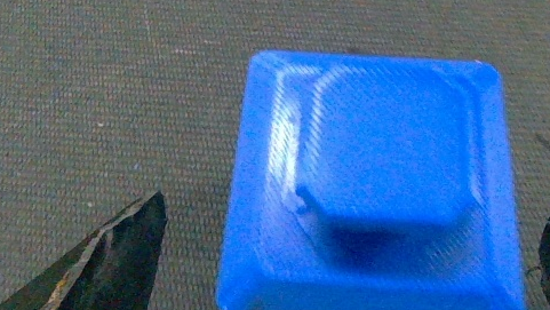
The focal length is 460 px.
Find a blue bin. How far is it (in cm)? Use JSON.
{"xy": [371, 224], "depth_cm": 6.5}
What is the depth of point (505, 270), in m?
0.076
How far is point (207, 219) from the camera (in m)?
0.140
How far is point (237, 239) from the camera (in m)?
0.074
